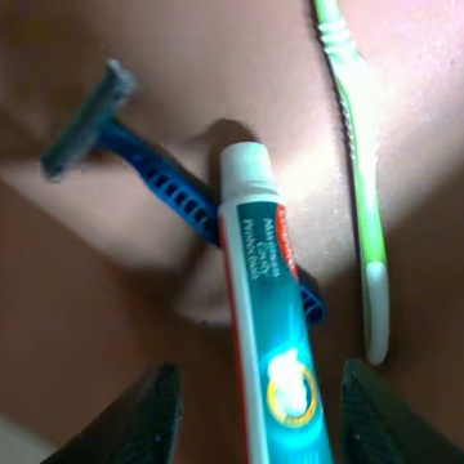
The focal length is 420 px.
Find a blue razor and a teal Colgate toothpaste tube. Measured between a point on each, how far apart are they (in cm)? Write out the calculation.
Blue razor: at (93, 130), depth ≈ 13.3 cm
Teal Colgate toothpaste tube: at (285, 425), depth ≈ 10.6 cm
Offset in the image plane ≈ 10.0 cm
Depth offset = 13.3 - 10.6 = 2.7 cm
Total distance = √(offset in the image plane² + depth offset²) = √(10.0² + 2.7²) = 10.4 cm
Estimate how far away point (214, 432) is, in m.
0.14
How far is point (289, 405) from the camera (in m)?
0.11
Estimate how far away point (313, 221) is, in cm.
15.6
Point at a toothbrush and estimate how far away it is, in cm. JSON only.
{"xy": [347, 65], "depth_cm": 13.3}
